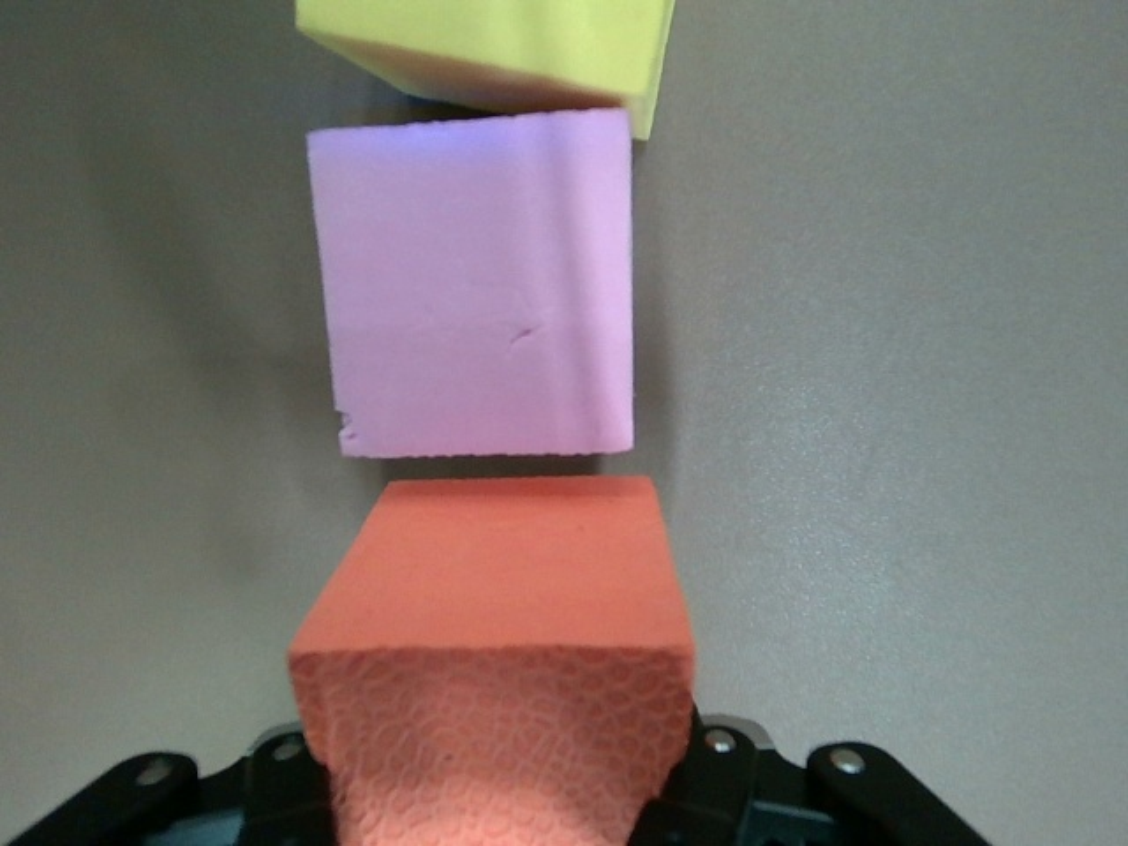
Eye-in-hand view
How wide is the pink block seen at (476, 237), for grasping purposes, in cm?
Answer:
5.8
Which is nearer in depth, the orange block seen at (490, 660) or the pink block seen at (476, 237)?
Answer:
orange block
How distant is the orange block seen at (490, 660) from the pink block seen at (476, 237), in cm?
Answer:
7.4
